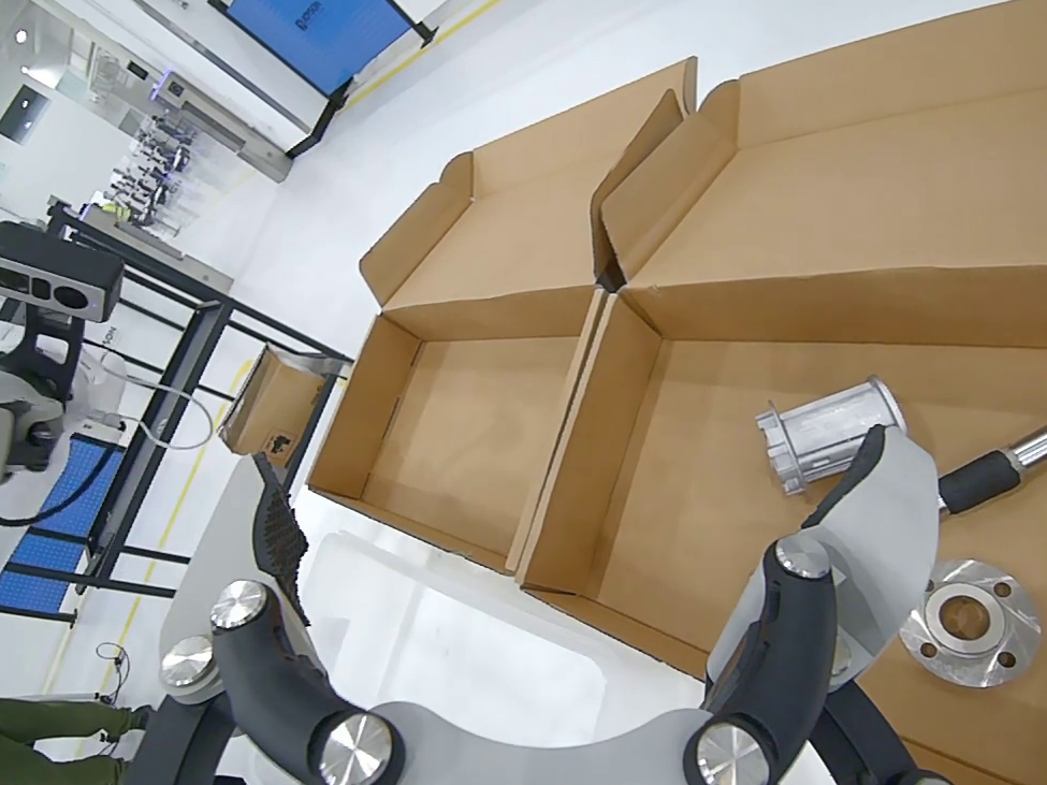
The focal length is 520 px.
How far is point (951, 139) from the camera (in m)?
0.297
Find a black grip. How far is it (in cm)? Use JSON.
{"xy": [982, 481], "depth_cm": 23.2}
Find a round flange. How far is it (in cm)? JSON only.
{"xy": [968, 623], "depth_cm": 21.5}
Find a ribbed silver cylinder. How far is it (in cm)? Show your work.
Position in the image: (828, 427)
Endpoints: (769, 459), (893, 397)
Size in the image = √((893 − 769)² + (459 − 397)²) = 139 px
Actual size ≈ 6.7 cm
Distance = focal length × actual size / size in the image = 520 × 6.7 / 139 = 25.1 cm
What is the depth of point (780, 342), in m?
0.339
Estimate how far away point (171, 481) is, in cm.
322.3
